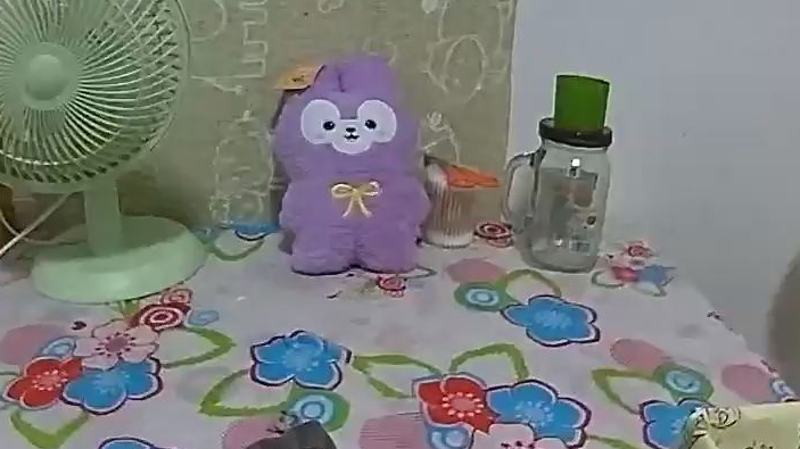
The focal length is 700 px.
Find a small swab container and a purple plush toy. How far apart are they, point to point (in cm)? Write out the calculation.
Small swab container: pixel (452, 204), depth ~ 69.3 cm
Purple plush toy: pixel (351, 164), depth ~ 63.2 cm
Gap across the image ~ 10.6 cm
Depth gap = 69.3 - 63.2 = 6.1 cm
Total distance = sqrt(gap across the image**2 + depth gap**2) = sqrt(10.6**2 + 6.1**2) = 12.2 cm
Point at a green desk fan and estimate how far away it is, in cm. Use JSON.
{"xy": [60, 96], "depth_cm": 47.3}
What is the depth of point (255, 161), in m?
0.744
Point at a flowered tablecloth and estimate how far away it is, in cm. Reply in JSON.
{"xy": [129, 391], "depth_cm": 47.9}
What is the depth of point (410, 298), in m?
0.613
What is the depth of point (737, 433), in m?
0.292
